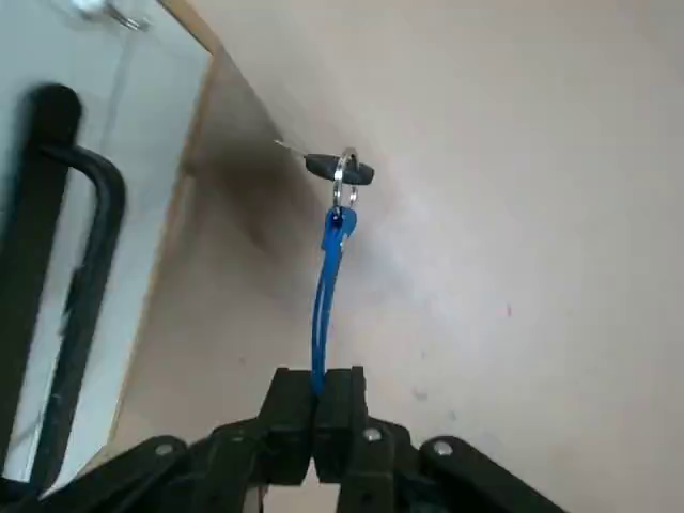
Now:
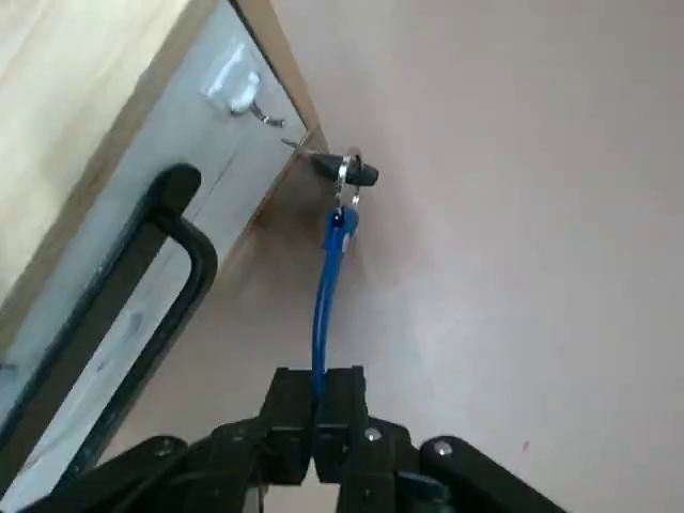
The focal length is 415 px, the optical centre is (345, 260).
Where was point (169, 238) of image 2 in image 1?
[77, 178]
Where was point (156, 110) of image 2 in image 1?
out of view
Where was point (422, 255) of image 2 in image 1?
[363, 153]
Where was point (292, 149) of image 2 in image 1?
[198, 77]
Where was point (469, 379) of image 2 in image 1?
[442, 262]
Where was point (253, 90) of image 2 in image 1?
out of view
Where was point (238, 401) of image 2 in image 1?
[228, 345]
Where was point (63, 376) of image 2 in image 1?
[12, 338]
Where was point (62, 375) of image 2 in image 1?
[10, 336]
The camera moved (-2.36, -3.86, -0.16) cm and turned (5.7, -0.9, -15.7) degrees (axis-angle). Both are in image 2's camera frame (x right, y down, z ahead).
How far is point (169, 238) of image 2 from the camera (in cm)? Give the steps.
Match in image 1: (77, 178)
Lens distortion: small
Without the rotation = (77, 178) rotated by (-5.7, 0.9, 15.7) degrees = (117, 154)
Disparity in y = 154 - 238 = -84 px
Pixels from centre = 154 - 260 = -106 px
Depth = (focal length * move down - pixels from centre * move ahead) / disparity = (415 * (-3.86) - (-106) * (-0.16)) / (-84) = (-1601.9 - 16.96) / (-84) = -1618.86 / (-84) = 19.3 cm
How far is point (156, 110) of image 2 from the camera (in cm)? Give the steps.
Match in image 1: out of view, so can't triangulate
Estimated depth: about 12.9 cm
